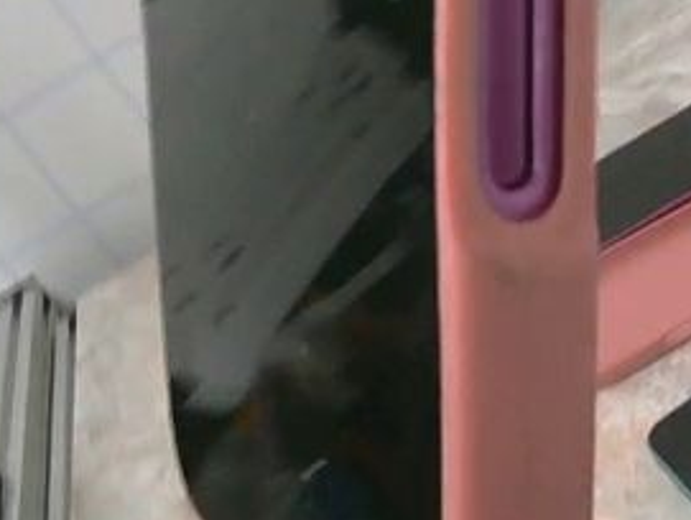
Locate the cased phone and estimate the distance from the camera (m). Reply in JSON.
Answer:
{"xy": [353, 195], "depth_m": 0.071}

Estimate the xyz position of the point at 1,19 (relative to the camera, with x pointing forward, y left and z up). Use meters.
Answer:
(0.701, 0.220, 0.156)

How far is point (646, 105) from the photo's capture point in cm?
56.3

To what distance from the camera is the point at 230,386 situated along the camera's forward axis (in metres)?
0.10

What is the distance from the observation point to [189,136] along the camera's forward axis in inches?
4.15

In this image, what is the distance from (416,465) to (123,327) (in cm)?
62.3

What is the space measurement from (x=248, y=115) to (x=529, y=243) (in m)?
0.04

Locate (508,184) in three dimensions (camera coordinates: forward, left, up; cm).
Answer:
(5.9, -1.0, 0.4)

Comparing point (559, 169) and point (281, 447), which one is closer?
point (559, 169)

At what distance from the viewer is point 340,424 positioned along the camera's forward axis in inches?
2.97

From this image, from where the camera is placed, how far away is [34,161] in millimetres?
749

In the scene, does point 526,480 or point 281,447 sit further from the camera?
point 281,447

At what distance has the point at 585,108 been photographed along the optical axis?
6.0 cm

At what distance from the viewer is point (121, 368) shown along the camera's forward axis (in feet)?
2.06

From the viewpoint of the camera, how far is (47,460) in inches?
23.45

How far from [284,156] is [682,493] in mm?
311

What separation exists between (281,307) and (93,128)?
2.261 ft
